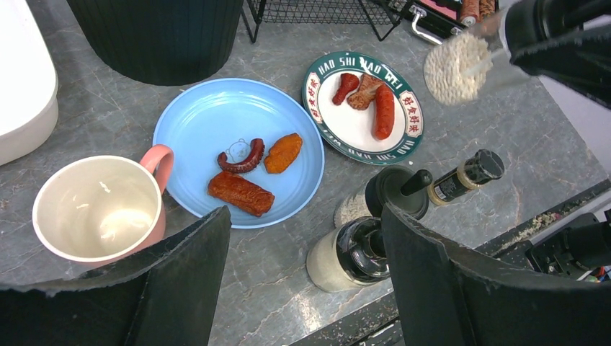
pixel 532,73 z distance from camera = 23.6 cm
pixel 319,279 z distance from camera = 33.6 cm
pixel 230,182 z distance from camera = 35.2 cm
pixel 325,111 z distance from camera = 45.5 cm
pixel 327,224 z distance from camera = 39.2 cm
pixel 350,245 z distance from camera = 27.3 cm
